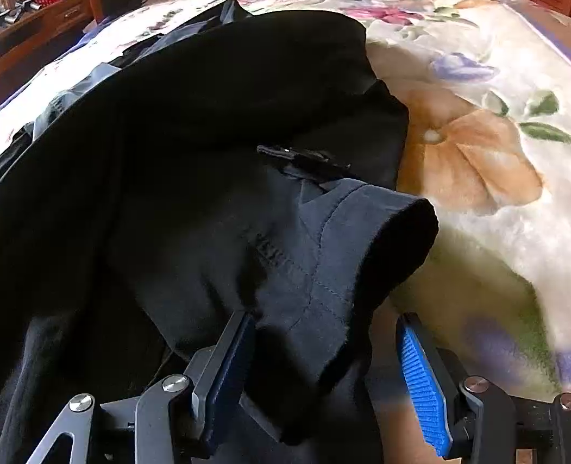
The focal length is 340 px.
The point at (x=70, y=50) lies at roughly 0.772 meters from the camera.
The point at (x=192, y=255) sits 0.134 meters from the camera.
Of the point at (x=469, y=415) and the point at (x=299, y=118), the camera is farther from the point at (x=299, y=118).
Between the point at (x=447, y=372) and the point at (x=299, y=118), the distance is 0.153 meters.
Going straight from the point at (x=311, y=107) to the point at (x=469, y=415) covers 0.174 meters.
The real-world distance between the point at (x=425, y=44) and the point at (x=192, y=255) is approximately 0.366 meters.
